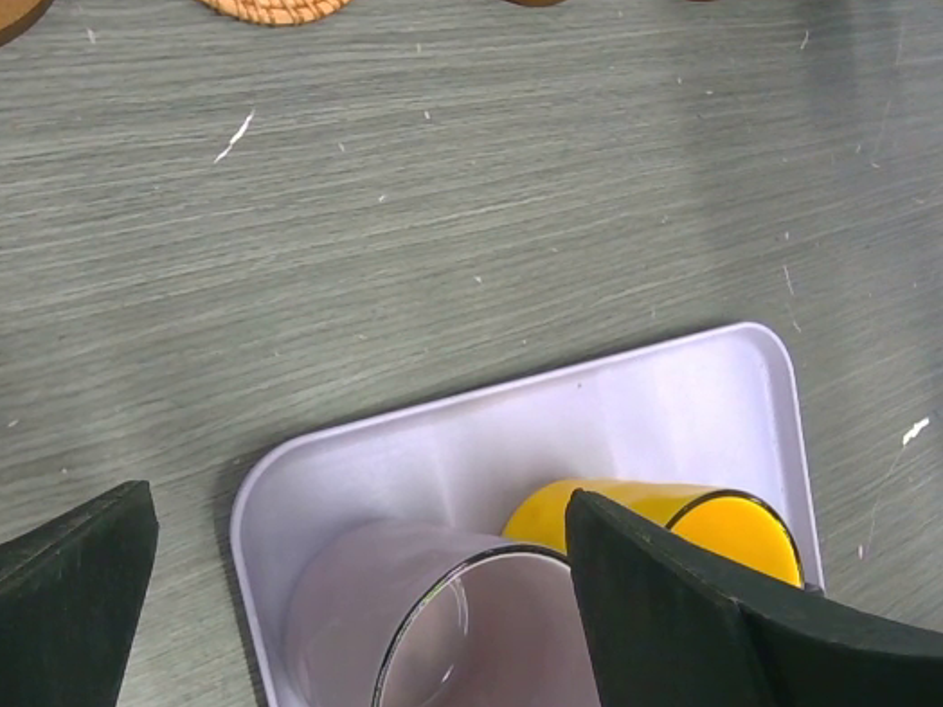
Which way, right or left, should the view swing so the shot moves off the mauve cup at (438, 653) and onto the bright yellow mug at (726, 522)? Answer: Right.
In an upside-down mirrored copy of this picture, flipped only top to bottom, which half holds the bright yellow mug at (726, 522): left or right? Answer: Right.
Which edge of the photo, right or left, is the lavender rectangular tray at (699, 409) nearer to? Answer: Right.
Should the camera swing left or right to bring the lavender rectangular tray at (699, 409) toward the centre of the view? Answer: Right.
